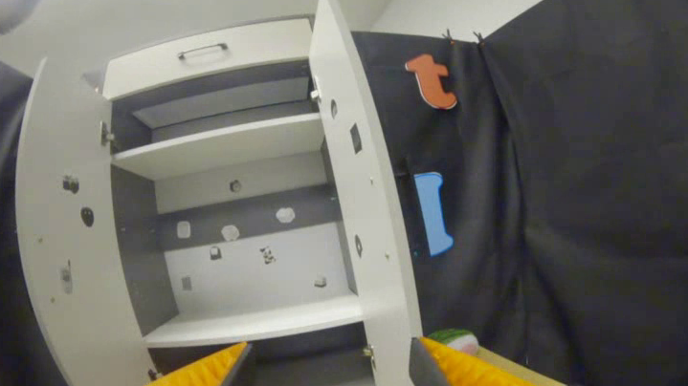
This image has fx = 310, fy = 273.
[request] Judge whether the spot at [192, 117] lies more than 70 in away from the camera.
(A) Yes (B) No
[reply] B
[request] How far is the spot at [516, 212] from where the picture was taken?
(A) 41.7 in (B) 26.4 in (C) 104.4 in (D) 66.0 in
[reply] A
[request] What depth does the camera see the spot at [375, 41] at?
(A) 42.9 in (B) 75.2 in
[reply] A
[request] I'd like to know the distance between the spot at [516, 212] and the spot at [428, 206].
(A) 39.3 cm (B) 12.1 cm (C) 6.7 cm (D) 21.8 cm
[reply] A
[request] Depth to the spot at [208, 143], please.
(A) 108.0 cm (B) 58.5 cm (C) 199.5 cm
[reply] B
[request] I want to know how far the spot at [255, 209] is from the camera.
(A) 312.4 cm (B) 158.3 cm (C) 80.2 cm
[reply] C
